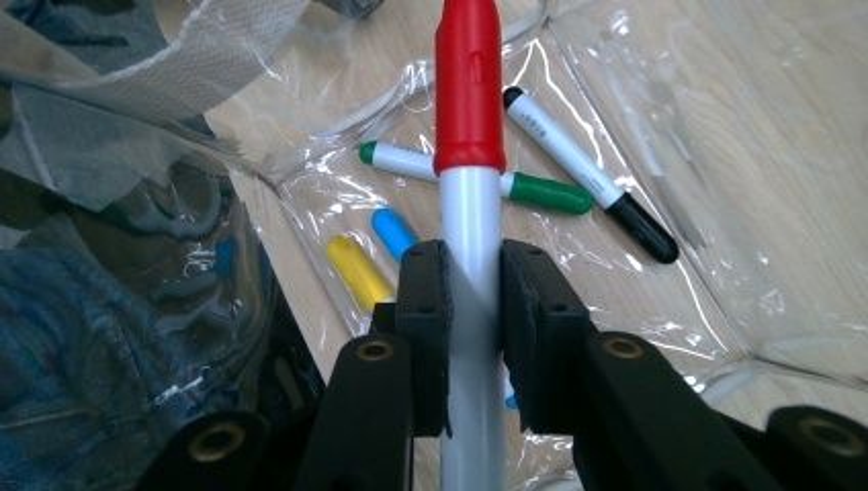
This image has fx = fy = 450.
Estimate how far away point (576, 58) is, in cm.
26.9
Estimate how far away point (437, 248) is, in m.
0.109
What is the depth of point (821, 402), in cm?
24.7
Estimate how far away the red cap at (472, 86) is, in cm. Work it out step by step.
Actual size ≈ 1.7 cm
Endpoints: (437, 86), (500, 86)
Size in the image = 500 - 437 = 63 px
Distance from the camera = focal length × actual size / size in the image = 450 × 1.7 / 63 = 12.1 cm
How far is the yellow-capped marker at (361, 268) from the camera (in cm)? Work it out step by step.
Actual size ≈ 1.9 cm
Endpoints: (345, 280), (372, 262)
Size in the image = √((372 - 345)² + (280 - 262)²) = 32 px
Distance from the camera = focal length × actual size / size in the image = 450 × 1.9 / 32 = 26.7 cm
